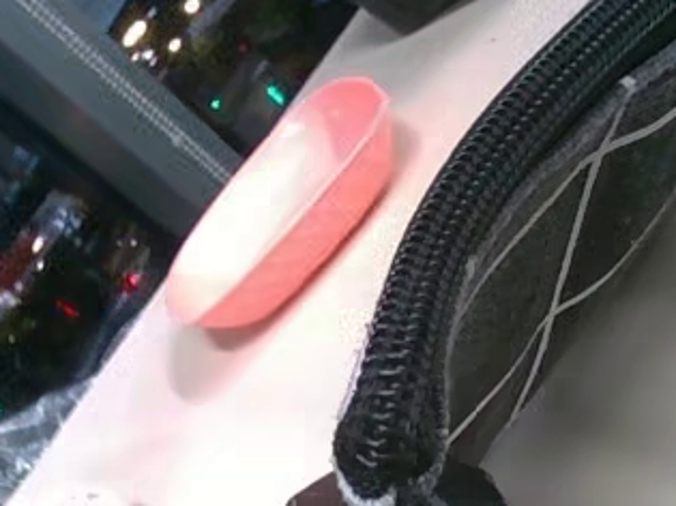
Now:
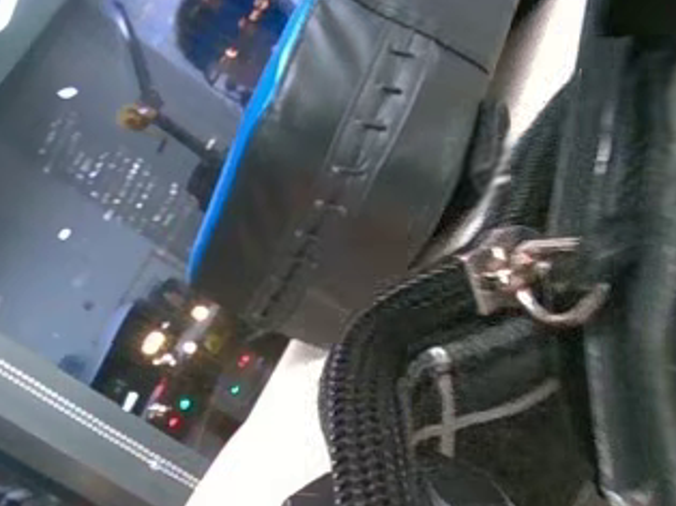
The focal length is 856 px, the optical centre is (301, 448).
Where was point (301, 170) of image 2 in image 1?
out of view
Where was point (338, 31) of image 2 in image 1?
out of view
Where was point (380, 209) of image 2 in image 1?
out of view
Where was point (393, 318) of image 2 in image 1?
on the gripper
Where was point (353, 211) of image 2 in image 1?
out of view
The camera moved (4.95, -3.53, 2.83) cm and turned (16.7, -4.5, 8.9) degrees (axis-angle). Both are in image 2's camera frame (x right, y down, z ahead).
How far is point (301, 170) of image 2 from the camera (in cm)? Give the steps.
In image 1: out of view, so can't triangulate
Estimated depth: about 40.2 cm
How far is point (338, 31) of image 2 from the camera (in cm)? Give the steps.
In image 1: out of view, so can't triangulate
Estimated depth: about 40.8 cm
